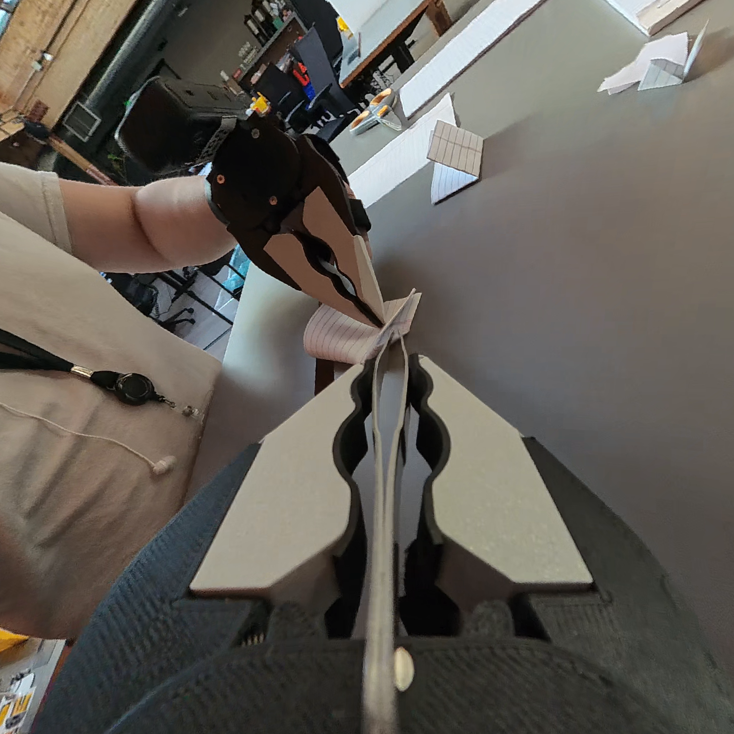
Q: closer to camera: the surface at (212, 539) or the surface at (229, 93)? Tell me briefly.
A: Looks like the surface at (212, 539).
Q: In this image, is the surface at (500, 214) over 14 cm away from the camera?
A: yep
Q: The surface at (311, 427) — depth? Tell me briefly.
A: Maybe 10.0 cm.
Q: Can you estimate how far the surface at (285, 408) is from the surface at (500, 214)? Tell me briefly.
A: The distance is about 22.5 cm.
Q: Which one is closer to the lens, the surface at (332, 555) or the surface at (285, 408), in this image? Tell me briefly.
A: The surface at (332, 555), I think.
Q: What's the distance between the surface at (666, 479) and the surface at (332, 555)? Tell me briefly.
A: I'd say 13.1 cm.
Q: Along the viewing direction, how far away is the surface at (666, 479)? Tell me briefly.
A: Its depth is about 13.0 cm.
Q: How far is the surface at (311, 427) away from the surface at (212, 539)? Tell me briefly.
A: They're about 3.5 cm apart.
